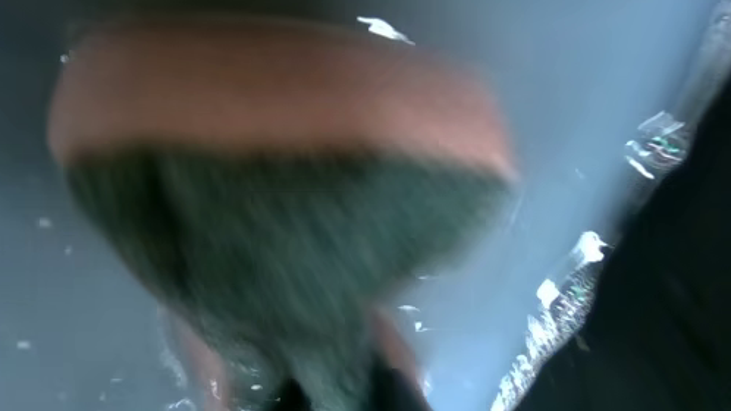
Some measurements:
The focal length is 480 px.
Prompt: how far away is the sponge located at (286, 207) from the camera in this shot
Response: Looks like 0.074 m.

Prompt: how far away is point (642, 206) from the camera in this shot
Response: Looks like 0.089 m.

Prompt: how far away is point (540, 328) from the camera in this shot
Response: Looks like 0.109 m.

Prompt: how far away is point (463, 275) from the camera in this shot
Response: Looks like 0.091 m.

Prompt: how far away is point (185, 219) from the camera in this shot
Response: Looks like 0.073 m.

